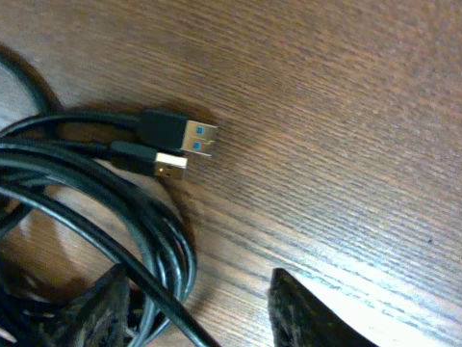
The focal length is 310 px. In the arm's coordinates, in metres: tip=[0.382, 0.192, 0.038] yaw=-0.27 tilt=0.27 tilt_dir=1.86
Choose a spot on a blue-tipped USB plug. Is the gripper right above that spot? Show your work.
Blue-tipped USB plug: at (184, 135)
Going straight down, the gripper lands at: (217, 227)
Offset right in the picture ≈ -0.014 m
Offset up in the picture ≈ 0.043 m
Picture right, in the arm's axes = (cos(yaw), sin(yaw)) = (cos(-0.27), sin(-0.27)) = (0.964, -0.267)
Picture up, in the arm's axes = (-sin(yaw), cos(yaw)) = (0.267, 0.964)
Move = offset right × picture right + offset up × picture up = -0.014 × (0.964, -0.267) + 0.043 × (0.267, 0.964) = (-0.002, 0.045) m
New position = tip + move = (0.382, 0.192) + (-0.002, 0.045) = (0.380, 0.237) m
Distance to move = √((-0.002)² + 0.045²) = 0.045 m
Lined up (within 0.02 m)? 0.045 ≥ 0.02, so no
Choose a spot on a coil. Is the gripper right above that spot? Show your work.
Coil: at (40, 208)
Going straight down, the gripper lands at: (217, 227)
Offset right in the picture ≈ -0.063 m
Offset up in the picture ≈ 0.017 m
Picture right, in the arm's axes = (cos(yaw), sin(yaw)) = (cos(-0.27), sin(-0.27)) = (0.964, -0.267)
Picture up, in the arm's axes = (-sin(yaw), cos(yaw)) = (0.267, 0.964)
Move = offset right × picture right + offset up × picture up = -0.063 × (0.964, -0.267) + 0.017 × (0.267, 0.964) = (-0.056, 0.033) m
New position = tip + move = (0.382, 0.192) + (-0.056, 0.033) = (0.326, 0.225) m
Distance to move = √((-0.056)² + 0.033²) = 0.065 m
Lined up (within 0.02 m)? 0.065 ≥ 0.02, so no
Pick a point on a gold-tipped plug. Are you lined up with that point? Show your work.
Gold-tipped plug: at (170, 165)
Going straight down, the gripper lands at: (217, 227)
Offset right in the picture ≈ -0.020 m
Offset up in the picture ≈ 0.030 m
Picture right, in the arm's axes = (cos(yaw), sin(yaw)) = (cos(-0.27), sin(-0.27)) = (0.964, -0.267)
Picture up, in the arm's axes = (-sin(yaw), cos(yaw)) = (0.267, 0.964)
Move = offset right × picture right + offset up × picture up = -0.020 × (0.964, -0.267) + 0.030 × (0.267, 0.964) = (-0.011, 0.034) m
New position = tip + move = (0.382, 0.192) + (-0.011, 0.034) = (0.371, 0.226) m
Distance to move = √((-0.011)² + 0.034²) = 0.036 m
Lined up (within 0.02 m)? 0.036 ≥ 0.02, so no
